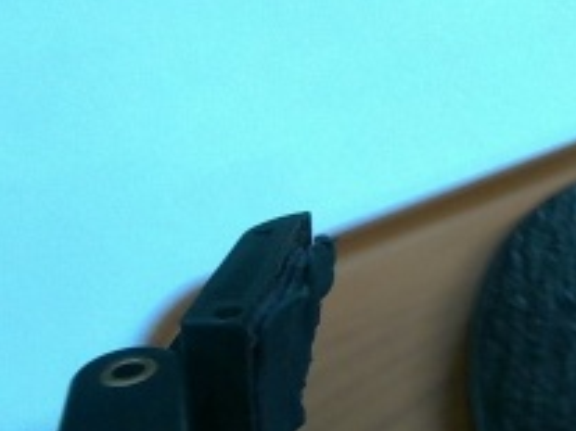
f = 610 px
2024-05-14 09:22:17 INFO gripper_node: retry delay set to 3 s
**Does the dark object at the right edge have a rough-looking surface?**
Yes, its surface looks rough and textured.

**What's the camera depth reading for the spot at pixel (404, 326)?**
21.3 centimeters.

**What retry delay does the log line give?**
3 s

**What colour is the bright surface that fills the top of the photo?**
It is a light cyan blue.

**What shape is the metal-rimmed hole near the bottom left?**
It is round, and looks oval from this angle.

